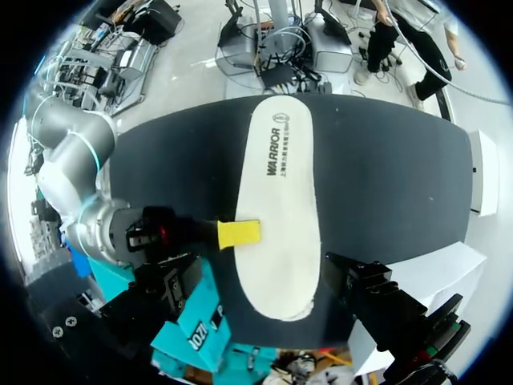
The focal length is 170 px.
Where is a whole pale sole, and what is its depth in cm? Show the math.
Location: (277, 208)
Edge pixels: (236, 208), (317, 208)
Size in pixels = 317 - 236 = 81 px
Real size ~ 7.6 cm
Depth = focal length * real size / size in pixels = 170 * 7.6 / 81 = 16.0 cm
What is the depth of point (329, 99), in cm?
26.7
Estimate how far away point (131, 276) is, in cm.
24.5
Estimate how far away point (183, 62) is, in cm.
103.8
